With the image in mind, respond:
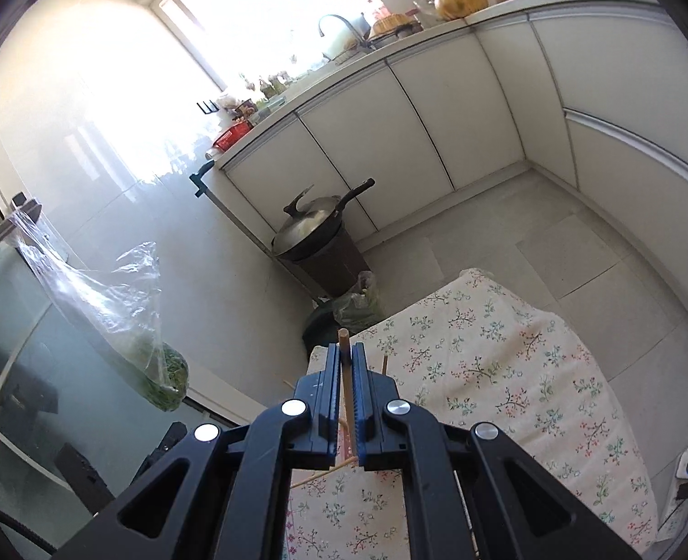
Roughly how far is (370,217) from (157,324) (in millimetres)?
1066

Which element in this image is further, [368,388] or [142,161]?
[142,161]

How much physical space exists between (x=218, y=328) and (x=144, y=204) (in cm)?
43.1

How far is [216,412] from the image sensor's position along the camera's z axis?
477 mm

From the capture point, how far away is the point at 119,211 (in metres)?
0.551

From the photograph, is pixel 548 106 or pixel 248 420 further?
pixel 548 106

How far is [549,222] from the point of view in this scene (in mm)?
838

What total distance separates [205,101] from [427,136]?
116.3 centimetres

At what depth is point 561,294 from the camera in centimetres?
65.3

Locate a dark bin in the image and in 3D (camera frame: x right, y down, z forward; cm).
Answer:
(318, 238), at (-8.7, -14.5, 96.6)

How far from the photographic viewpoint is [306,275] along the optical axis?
42.99 inches

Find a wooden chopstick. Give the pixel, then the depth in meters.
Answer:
(345, 347), 0.122 meters

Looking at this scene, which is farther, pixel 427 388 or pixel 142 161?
pixel 142 161

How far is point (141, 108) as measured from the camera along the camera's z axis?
69.8 centimetres

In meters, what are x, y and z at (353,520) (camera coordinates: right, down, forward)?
(0.015, 0.405, 0.345)

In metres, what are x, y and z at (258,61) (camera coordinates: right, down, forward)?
(-0.511, -1.304, 1.246)

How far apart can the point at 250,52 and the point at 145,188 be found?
1229 millimetres

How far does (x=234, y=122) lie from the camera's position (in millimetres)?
1344

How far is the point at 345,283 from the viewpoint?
1.133 metres
